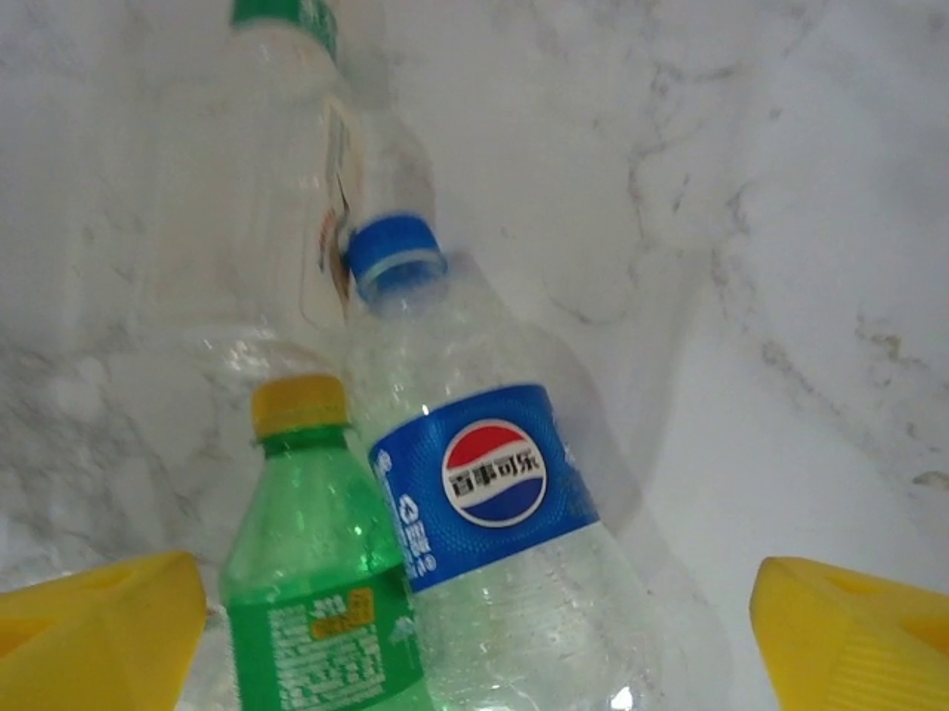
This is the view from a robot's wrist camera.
Question: Could you work out how far sideways the hand must move to line up with the yellow cap at column 304, row 400?
(a) left 2 inches
(b) right 2 inches
Answer: a

Question: Is the separation between the frosted white plastic bottle at column 536, row 622 and the tool tip below 1.6 inches?
(a) Yes
(b) No
Answer: b

Question: Is the green label at column 337, row 648 at a distance of less than 2 inches from the tips of the gripper fingers?
(a) Yes
(b) No
Answer: b

